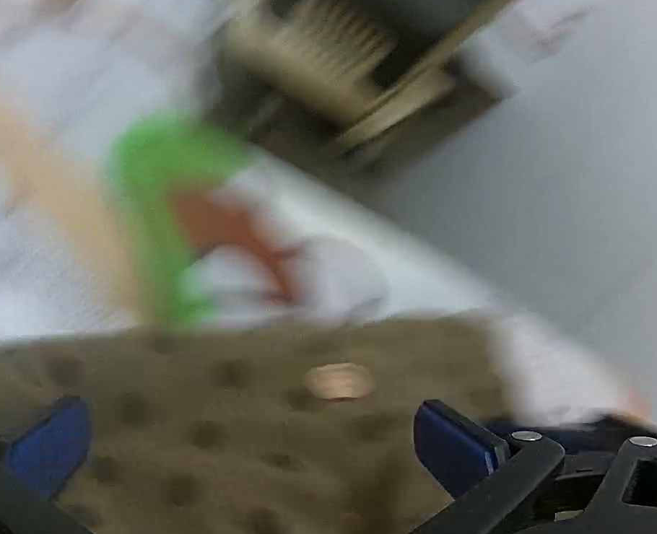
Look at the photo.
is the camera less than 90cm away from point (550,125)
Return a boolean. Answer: False
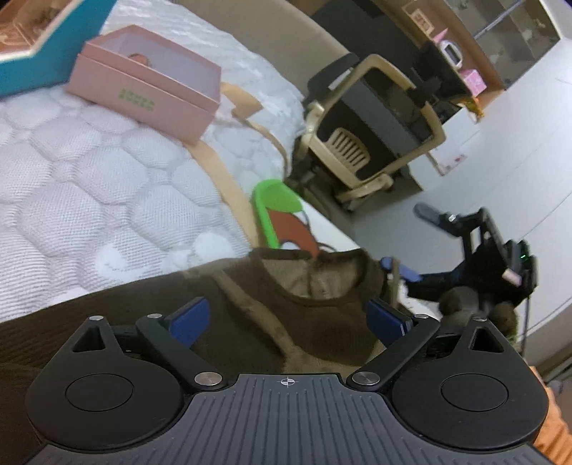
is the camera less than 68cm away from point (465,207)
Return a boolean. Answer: False
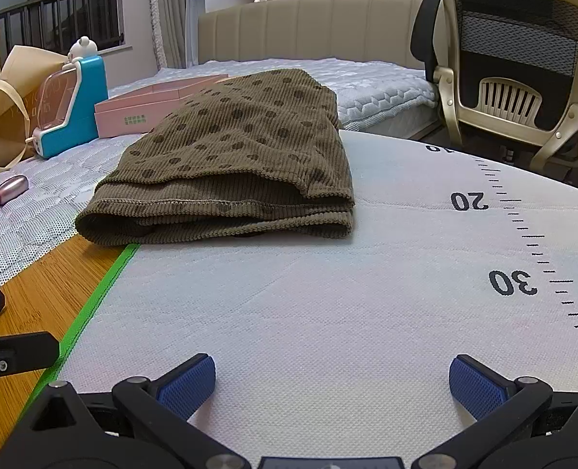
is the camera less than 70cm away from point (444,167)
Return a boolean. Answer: True
